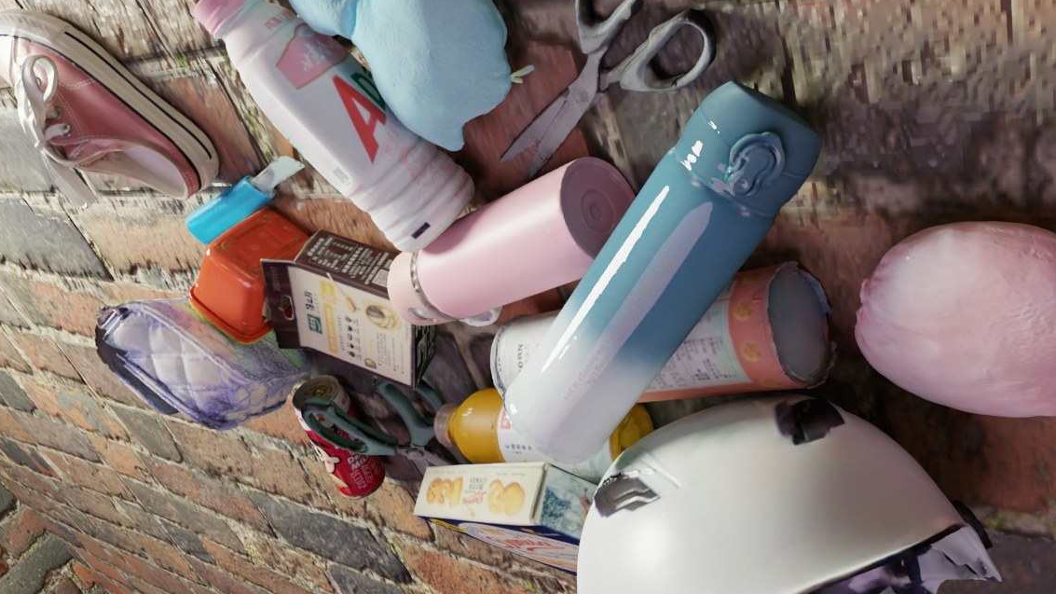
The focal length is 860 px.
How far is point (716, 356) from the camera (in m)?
0.49
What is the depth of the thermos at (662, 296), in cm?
44.0
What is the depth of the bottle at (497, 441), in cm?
65.9
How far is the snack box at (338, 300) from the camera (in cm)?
68.8
